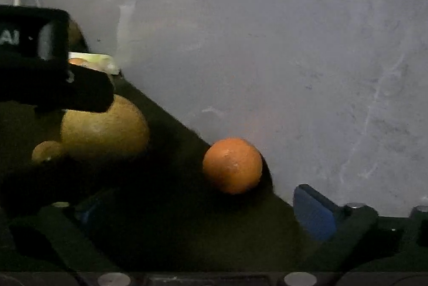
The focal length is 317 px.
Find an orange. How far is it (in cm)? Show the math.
Pixel: (233, 165)
Edge pixels: (209, 148), (258, 184)
Size in the image = √((258 - 209)² + (184 - 148)²) = 61 px
Actual size ≈ 3.5 cm
Depth = focal length · actual size / size in the image = 317 · 3.5 / 61 = 18.2 cm
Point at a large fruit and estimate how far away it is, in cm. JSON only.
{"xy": [106, 134], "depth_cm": 18.5}
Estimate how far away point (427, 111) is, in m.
0.077
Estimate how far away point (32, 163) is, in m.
0.227
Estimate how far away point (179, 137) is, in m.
0.227
